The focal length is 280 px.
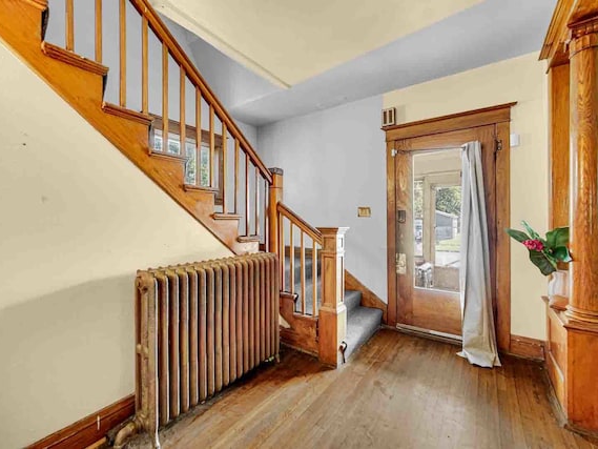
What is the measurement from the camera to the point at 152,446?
1494mm

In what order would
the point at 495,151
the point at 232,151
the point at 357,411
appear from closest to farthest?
the point at 357,411, the point at 495,151, the point at 232,151

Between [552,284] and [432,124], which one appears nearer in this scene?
[552,284]

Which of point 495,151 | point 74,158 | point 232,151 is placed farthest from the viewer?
point 232,151

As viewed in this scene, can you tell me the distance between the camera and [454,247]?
2.86m

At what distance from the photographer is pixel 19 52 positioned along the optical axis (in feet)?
4.11

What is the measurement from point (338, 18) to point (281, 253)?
1908 mm

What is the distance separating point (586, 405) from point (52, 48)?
133 inches

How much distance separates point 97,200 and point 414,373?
2.53m

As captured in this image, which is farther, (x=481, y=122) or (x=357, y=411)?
(x=481, y=122)

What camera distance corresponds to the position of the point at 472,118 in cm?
275

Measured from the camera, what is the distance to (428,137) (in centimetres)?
298

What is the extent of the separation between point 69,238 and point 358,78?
2818 mm

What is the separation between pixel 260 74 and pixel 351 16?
1155mm

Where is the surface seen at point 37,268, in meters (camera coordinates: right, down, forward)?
(-1.24, 0.21, 1.32)

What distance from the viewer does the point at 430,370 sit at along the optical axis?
2322 mm

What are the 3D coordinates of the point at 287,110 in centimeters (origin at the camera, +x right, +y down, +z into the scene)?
(-16, -154, 382)

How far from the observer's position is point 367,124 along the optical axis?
134 inches

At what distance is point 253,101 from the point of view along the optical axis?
3517 mm

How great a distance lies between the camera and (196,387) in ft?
5.64

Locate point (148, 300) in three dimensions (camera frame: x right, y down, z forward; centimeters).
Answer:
(-80, 40, 149)

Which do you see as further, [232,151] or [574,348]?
[232,151]

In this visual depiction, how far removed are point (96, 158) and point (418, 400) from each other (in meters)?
2.50
